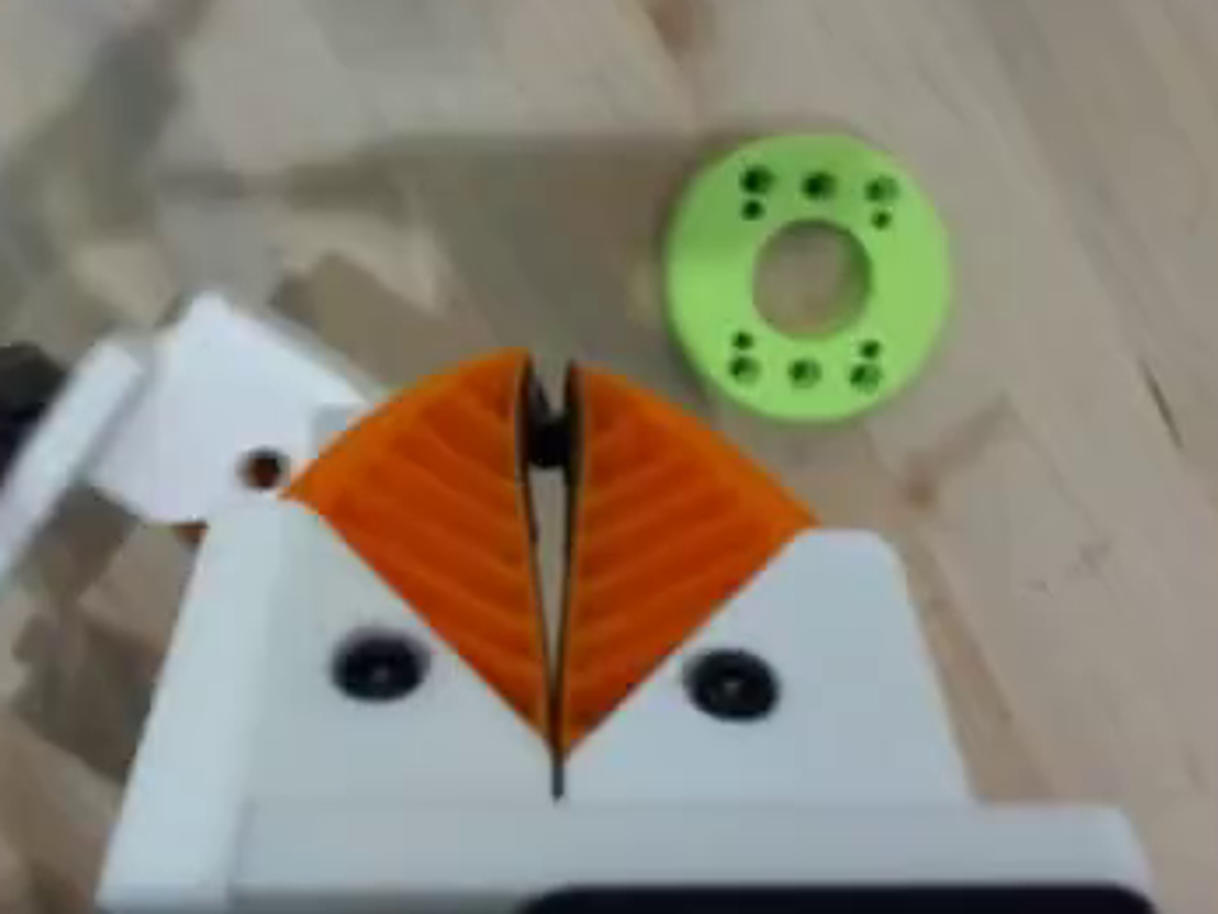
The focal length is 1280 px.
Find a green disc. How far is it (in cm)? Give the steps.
Pixel: (789, 180)
Edges: (666, 278), (950, 278)
Span in the image = 950 - 666 = 284 px
Physical span ≈ 8.8 cm
Distance = focal length × physical span / span in the image = 1280 × 8.8 / 284 = 39.7 cm
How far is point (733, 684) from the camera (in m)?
0.13
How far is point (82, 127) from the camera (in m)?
0.39
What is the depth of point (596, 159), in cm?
40.1
